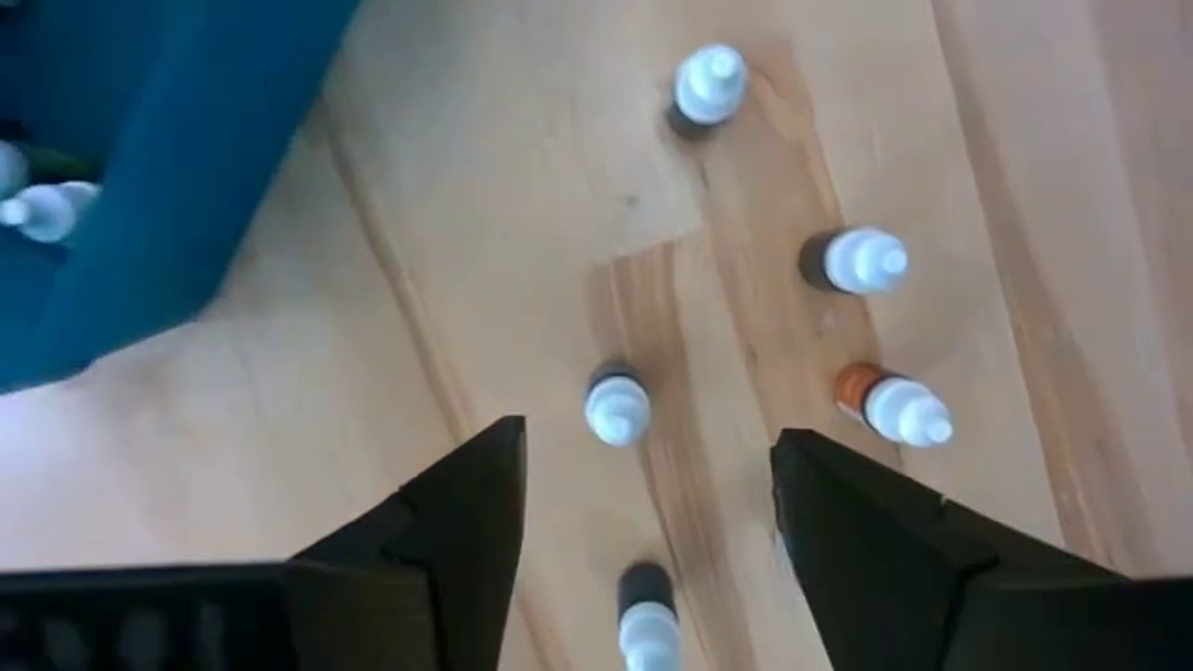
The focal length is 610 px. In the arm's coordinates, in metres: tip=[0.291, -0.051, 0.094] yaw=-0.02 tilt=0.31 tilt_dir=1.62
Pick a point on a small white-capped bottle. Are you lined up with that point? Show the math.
Small white-capped bottle: at (854, 261)
Going straight down, the gripper lands at: (644, 403)
Error right in the image ≈ 0.054 m
Error up in the image ≈ 0.037 m
Image right, in the arm's axes = (cos(yaw), sin(yaw)) = (cos(-0.02), sin(-0.02)) = (1.000, -0.020)
Image up, in the arm's axes = (-sin(yaw), cos(yaw)) = (0.020, 1.000)
Move = error right × image right + error up × image up = 0.054 × (1.000, -0.020) + 0.037 × (0.020, 1.000) = (0.055, 0.036) m
Goal = tip + move = (0.291, -0.051) + (0.055, 0.036) = (0.346, -0.015) m
Distance to move = √(0.055² + 0.036²) = 0.066 m
Lined up (within 0.02 m)? 0.066 ≥ 0.02, so no
